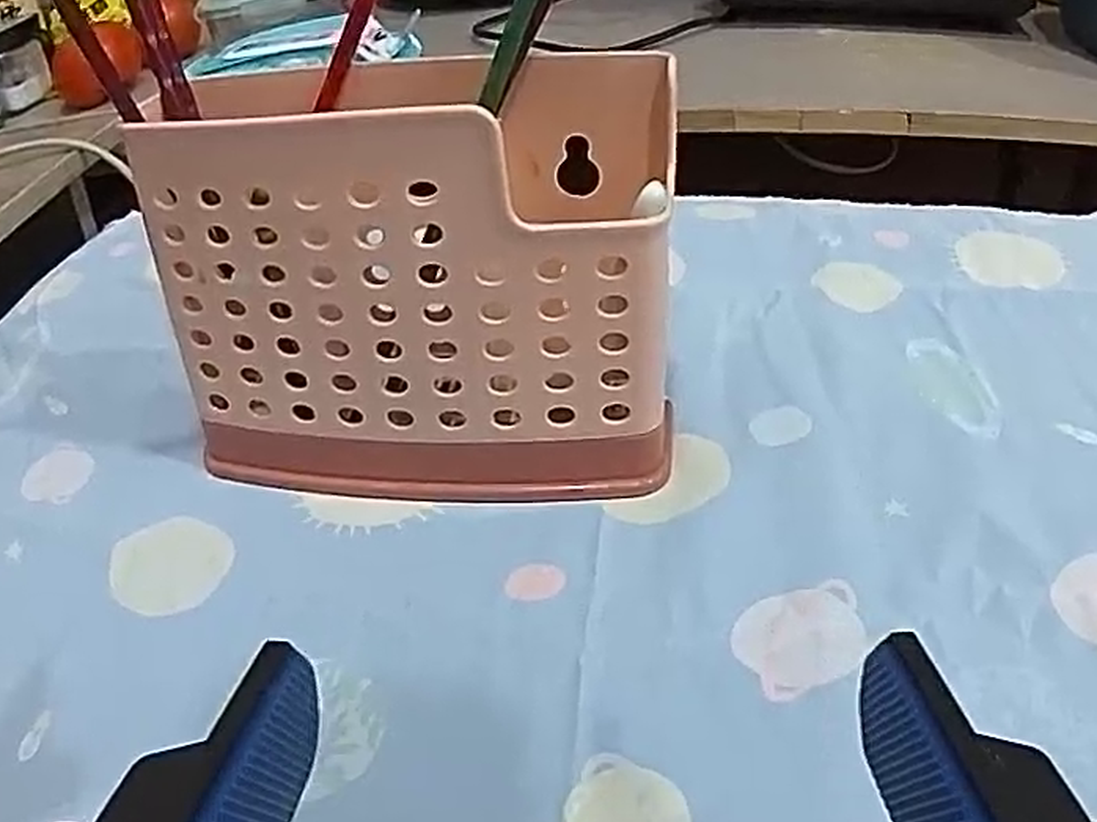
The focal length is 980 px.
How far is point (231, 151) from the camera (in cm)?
28.9
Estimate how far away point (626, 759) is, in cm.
26.0
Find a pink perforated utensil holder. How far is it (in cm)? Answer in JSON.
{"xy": [412, 296], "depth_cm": 31.3}
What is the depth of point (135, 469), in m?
0.372
